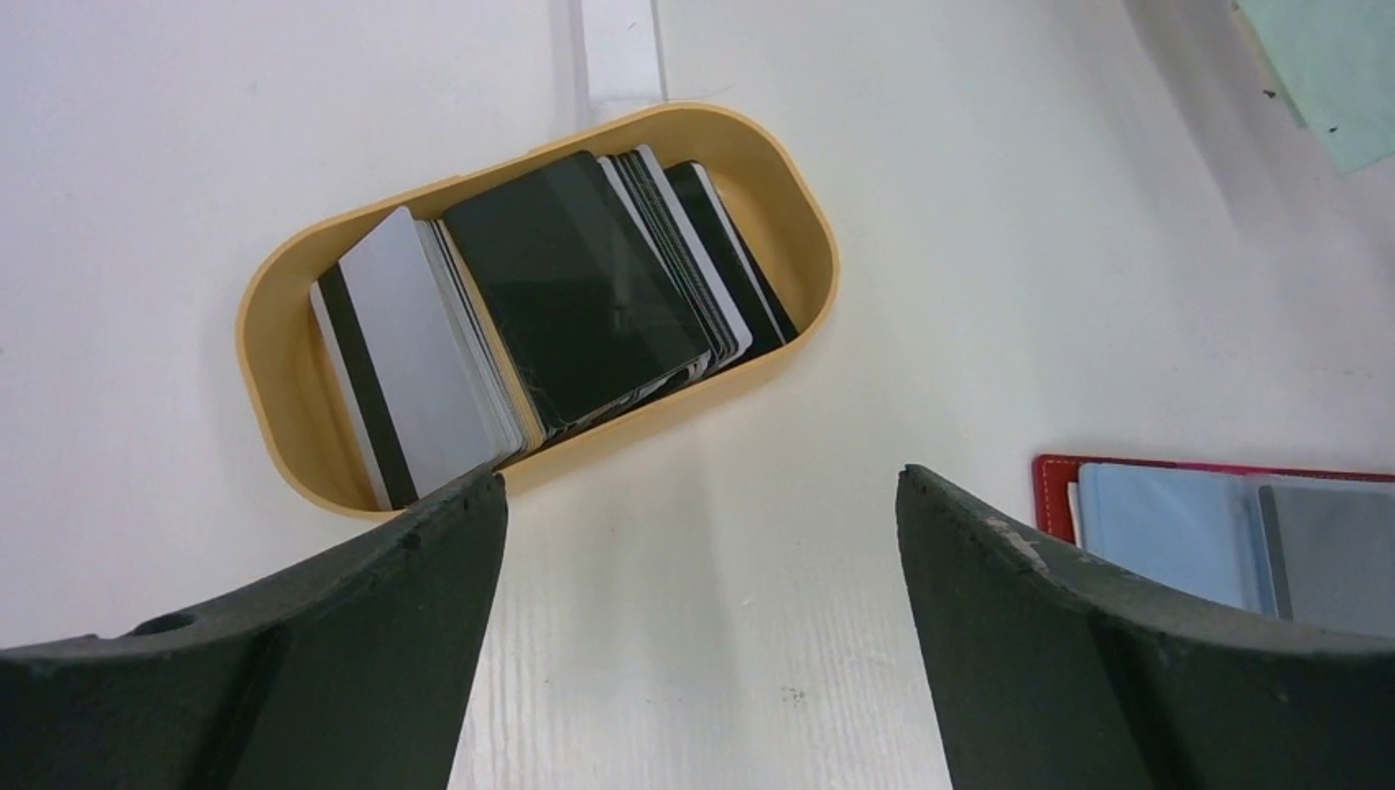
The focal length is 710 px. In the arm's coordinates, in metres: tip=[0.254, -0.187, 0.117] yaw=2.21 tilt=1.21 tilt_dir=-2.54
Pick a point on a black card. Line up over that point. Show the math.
Black card: pixel (588, 305)
Spot straight below the gripper: (673, 546)
Offset right in the image ≈ -0.031 m
Offset up in the image ≈ 0.071 m
Image right, in the arm's axes = (cos(yaw), sin(yaw)) = (cos(2.21), sin(2.21)) = (-0.597, 0.803)
Image up, in the arm's axes = (-sin(yaw), cos(yaw)) = (-0.803, -0.597)
Move = offset right × image right + offset up × image up = -0.031 × (-0.597, 0.803) + 0.071 × (-0.803, -0.597) = (-0.039, -0.067) m
New position = tip + move = (0.254, -0.187) + (-0.039, -0.067) = (0.215, -0.254) m
Distance to move = √((-0.039)² + (-0.067)²) = 0.078 m
Lined up to begin with (within 0.02 m)? 0.078 ≥ 0.02, so no
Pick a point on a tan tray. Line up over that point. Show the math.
Tan tray: pixel (699, 132)
Spot straight below the gripper: (673, 546)
Offset right in the image ≈ 0.007 m
Offset up in the image ≈ 0.147 m
Image right, in the arm's axes = (cos(yaw), sin(yaw)) = (cos(2.21), sin(2.21)) = (-0.597, 0.803)
Image up, in the arm's axes = (-sin(yaw), cos(yaw)) = (-0.803, -0.597)
Move = offset right × image right + offset up × image up = 0.007 × (-0.597, 0.803) + 0.147 × (-0.803, -0.597) = (-0.122, -0.082) m
New position = tip + move = (0.254, -0.187) + (-0.122, -0.082) = (0.132, -0.269) m
Distance to move = √((-0.122)² + (-0.082)²) = 0.147 m
Lined up to begin with (within 0.02 m)? 0.147 ≥ 0.02, so no
